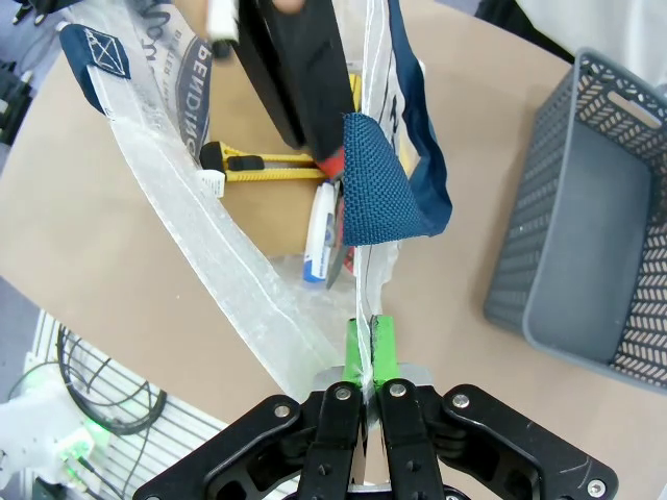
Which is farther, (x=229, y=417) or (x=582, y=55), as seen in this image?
(x=229, y=417)

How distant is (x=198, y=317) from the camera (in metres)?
0.41

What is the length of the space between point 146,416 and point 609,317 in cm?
71.1

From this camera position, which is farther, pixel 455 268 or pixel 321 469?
pixel 455 268

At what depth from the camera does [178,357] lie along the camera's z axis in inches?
16.22

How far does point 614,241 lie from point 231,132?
49.3 centimetres

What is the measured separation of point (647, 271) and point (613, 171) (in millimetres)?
137

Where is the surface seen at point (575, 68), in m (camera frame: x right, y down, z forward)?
(0.226, -0.177, 0.270)

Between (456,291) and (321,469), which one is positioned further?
(456,291)

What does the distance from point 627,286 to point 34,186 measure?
2.774ft

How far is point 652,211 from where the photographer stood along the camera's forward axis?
37.4cm

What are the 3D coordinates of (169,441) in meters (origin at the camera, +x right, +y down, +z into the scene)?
(-0.282, 0.314, 0.550)

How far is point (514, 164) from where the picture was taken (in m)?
0.40

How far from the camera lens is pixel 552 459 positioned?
0.07 meters

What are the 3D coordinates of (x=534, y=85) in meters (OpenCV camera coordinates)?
(0.250, -0.215, 0.393)

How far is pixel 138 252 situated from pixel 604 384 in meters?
0.61

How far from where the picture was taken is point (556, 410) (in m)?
0.38

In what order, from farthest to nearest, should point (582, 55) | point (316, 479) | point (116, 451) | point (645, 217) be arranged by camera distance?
point (116, 451) > point (645, 217) > point (582, 55) > point (316, 479)

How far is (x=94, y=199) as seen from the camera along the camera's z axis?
0.43 meters

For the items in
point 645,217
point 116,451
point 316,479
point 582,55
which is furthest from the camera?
point 116,451

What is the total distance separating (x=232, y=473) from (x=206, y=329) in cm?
35.3

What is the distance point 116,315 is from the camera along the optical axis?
419 mm

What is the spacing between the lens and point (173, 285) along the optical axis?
0.42 m
